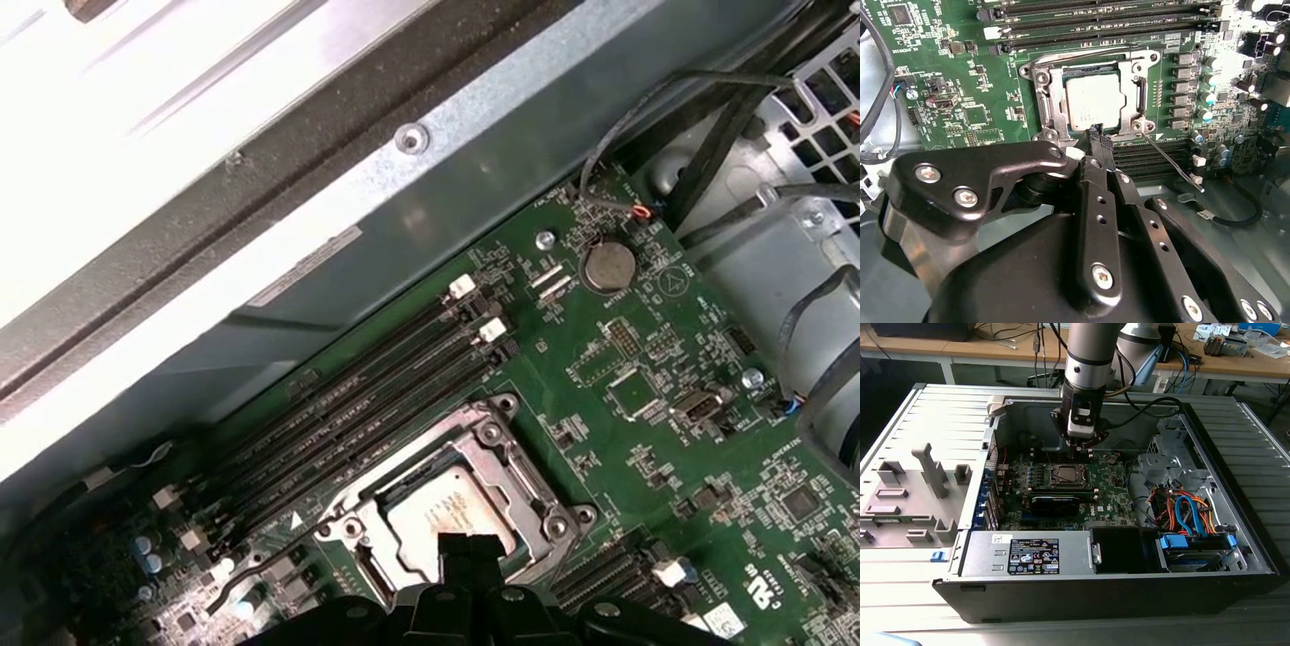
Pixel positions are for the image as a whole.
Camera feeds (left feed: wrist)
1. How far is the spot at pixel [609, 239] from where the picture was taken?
around 213 mm
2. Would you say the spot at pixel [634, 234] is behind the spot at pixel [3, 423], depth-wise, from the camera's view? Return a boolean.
true
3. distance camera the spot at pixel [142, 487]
around 232 mm
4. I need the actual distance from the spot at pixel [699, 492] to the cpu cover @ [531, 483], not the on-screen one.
around 69 mm
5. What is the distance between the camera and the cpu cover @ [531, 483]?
around 212 mm
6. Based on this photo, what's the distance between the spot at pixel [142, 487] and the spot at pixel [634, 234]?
around 237 mm
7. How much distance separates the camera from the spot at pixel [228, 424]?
around 229 mm
